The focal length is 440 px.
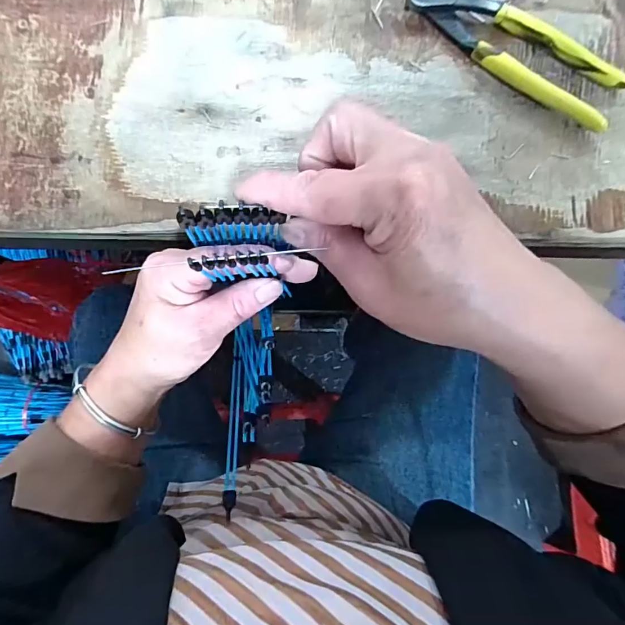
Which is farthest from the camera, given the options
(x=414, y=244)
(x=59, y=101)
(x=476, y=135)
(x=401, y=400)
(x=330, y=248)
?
(x=401, y=400)

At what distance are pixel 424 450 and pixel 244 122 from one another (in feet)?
1.097

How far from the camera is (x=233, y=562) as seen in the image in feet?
0.662

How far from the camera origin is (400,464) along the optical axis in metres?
0.427

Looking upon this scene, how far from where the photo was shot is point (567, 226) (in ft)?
1.063

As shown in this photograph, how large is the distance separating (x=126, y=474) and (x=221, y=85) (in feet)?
0.888

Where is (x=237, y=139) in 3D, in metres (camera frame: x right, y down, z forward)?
(-0.054, -0.121, 0.302)

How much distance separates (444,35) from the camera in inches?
12.99

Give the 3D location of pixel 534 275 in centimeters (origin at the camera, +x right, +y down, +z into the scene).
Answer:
(8.5, -1.4, 17.9)

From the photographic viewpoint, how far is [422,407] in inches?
17.30

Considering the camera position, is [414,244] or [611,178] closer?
[414,244]

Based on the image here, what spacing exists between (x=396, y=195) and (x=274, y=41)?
0.753 ft

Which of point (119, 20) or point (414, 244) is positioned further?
point (119, 20)

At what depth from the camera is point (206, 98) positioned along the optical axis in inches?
11.91

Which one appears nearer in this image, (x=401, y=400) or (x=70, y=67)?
(x=70, y=67)

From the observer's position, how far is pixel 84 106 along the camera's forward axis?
0.290 metres

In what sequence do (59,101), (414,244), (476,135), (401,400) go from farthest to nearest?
(401,400), (476,135), (59,101), (414,244)

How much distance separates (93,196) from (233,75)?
0.131 meters

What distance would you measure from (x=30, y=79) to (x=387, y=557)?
0.374 meters

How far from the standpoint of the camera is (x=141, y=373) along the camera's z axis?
0.777ft

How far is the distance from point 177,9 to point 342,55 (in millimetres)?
123

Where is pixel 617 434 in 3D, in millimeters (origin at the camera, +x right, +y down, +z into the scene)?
(127, 51, 197)

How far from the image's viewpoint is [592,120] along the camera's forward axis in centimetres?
32.1
